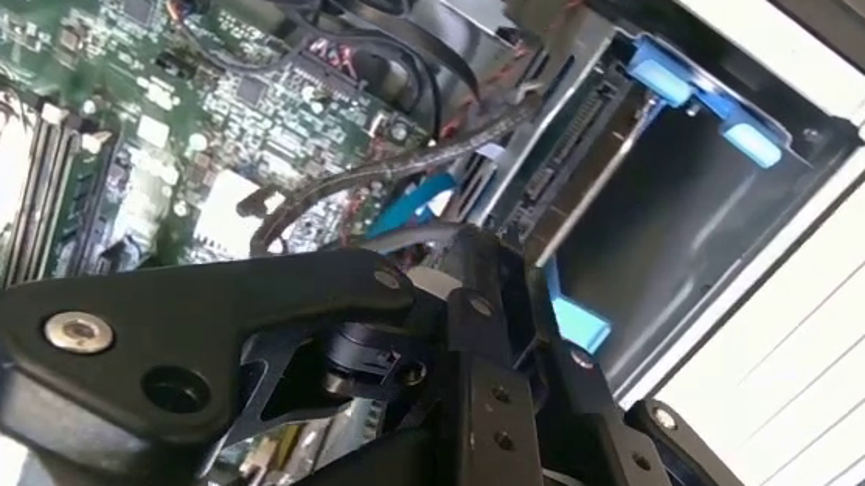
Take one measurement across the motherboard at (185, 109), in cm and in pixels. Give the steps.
True size ≈ 19.5 cm
Endpoints: (10, 109), (392, 109)
Size in pixels = 392 - 10 = 382 px
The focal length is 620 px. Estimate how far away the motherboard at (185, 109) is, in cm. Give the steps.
Depth = focal length * true size / size in pixels = 620 * 19.5 / 382 = 31.6 cm
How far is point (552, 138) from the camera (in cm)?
17.7
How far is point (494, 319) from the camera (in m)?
0.121
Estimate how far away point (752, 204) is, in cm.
18.9
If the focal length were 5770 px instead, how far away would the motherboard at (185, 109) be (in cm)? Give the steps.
Depth = focal length * true size / size in pixels = 5770 * 19.5 / 382 = 294.5 cm
